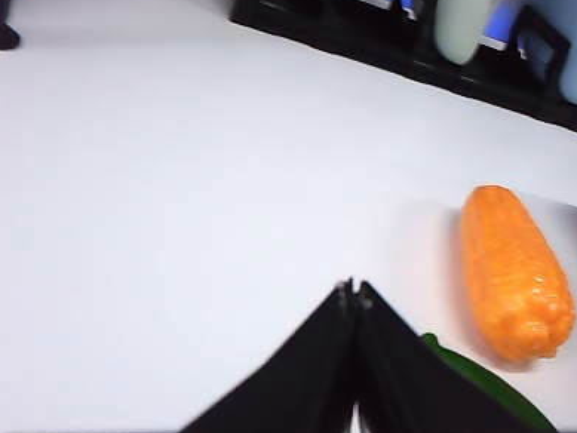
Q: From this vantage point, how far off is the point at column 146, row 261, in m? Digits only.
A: 0.301
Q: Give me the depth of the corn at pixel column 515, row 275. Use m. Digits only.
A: 0.314
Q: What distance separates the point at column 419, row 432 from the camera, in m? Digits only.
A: 0.078
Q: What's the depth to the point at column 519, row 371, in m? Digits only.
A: 0.330
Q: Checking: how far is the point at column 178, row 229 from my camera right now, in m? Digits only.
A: 0.325
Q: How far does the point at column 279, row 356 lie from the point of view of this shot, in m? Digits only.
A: 0.100
